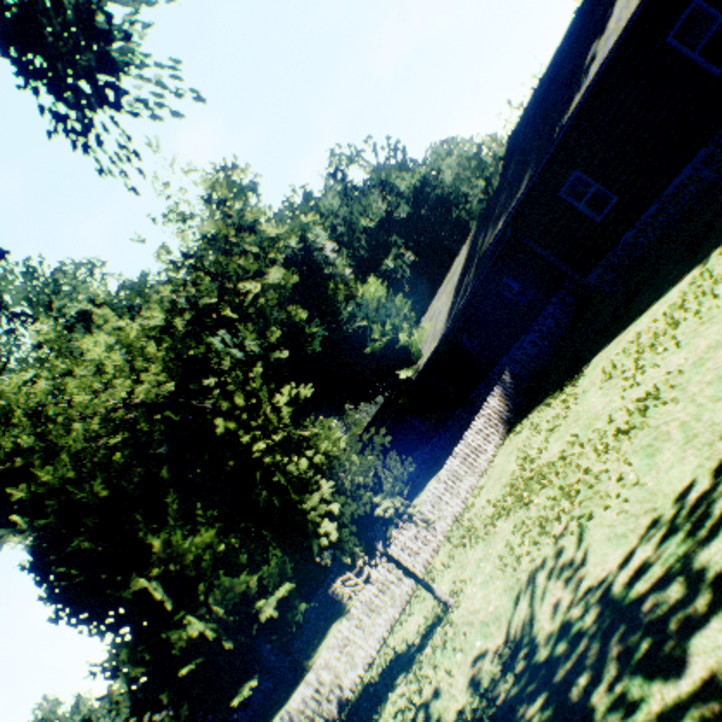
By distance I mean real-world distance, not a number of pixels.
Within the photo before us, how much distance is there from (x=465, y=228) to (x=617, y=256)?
29.5 m

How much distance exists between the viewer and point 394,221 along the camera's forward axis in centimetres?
4523

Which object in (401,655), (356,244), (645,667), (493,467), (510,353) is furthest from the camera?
(356,244)

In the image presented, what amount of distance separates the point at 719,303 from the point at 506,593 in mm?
6146

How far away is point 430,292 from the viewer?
161ft

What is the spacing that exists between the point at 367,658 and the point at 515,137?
1897cm

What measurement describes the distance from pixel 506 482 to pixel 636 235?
9.14m

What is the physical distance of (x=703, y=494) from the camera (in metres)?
5.75

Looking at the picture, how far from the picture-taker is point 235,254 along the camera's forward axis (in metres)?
33.0

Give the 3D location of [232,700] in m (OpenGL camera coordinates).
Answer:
(-5.86, -15.69, -25.15)

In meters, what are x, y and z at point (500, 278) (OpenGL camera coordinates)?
(6.79, 3.90, -26.48)

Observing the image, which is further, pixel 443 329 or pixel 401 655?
pixel 443 329

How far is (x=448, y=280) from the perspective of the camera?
34.3 metres

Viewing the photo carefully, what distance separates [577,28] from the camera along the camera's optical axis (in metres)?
17.6

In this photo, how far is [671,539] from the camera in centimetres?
578

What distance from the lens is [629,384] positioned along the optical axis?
10.5 metres

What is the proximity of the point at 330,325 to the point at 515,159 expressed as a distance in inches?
643

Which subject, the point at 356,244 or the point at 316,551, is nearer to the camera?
the point at 316,551

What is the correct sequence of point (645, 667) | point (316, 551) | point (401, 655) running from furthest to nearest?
1. point (401, 655)
2. point (316, 551)
3. point (645, 667)

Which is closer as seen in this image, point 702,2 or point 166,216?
point 702,2

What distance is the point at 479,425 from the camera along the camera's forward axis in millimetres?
19025

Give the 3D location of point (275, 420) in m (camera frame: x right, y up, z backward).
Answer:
(-1.66, -1.22, -11.14)

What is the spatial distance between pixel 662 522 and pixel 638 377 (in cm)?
469
